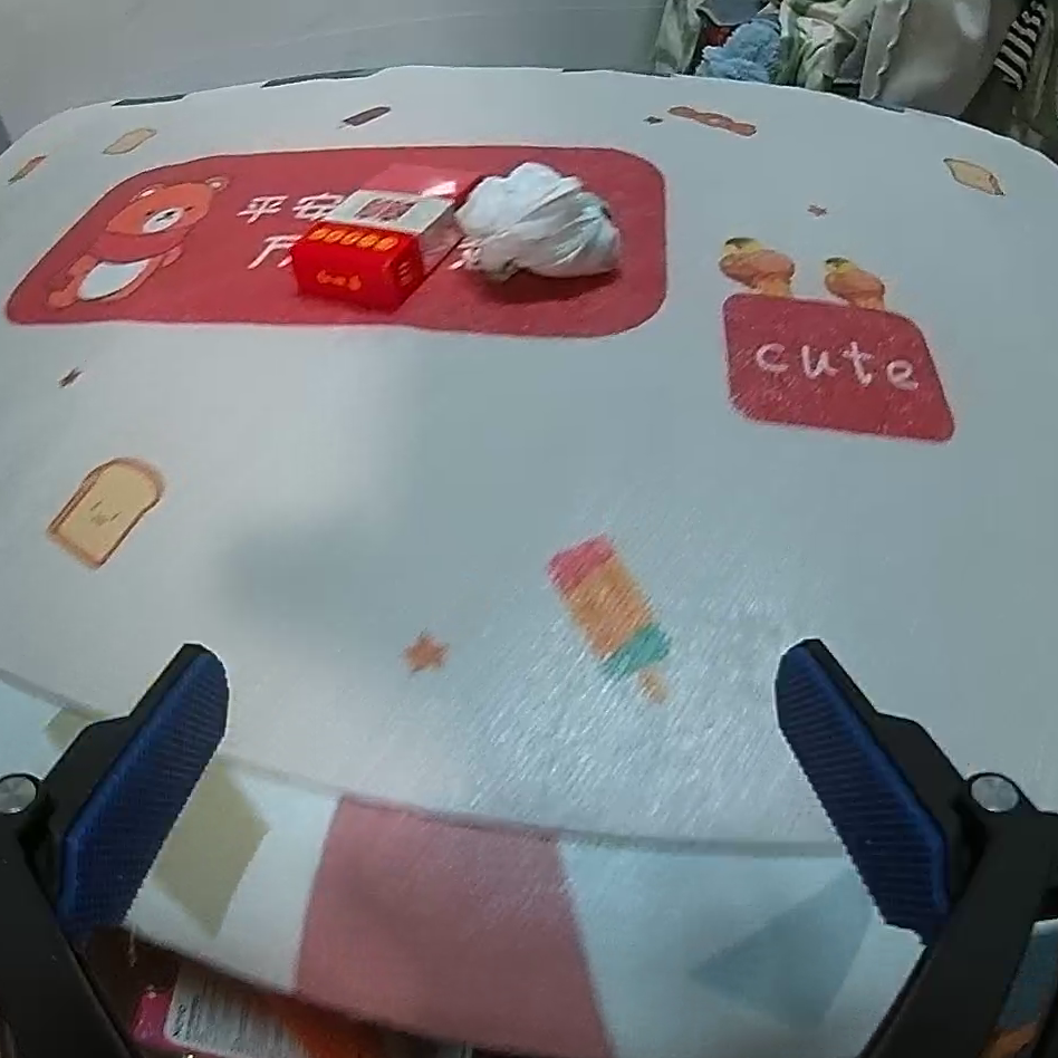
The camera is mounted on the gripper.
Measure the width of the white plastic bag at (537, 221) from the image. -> 6.3 centimeters
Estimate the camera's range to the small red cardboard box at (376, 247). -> 27.8 centimeters
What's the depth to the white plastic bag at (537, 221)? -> 26.4 centimeters
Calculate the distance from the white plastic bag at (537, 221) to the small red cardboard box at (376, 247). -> 6.9 centimeters
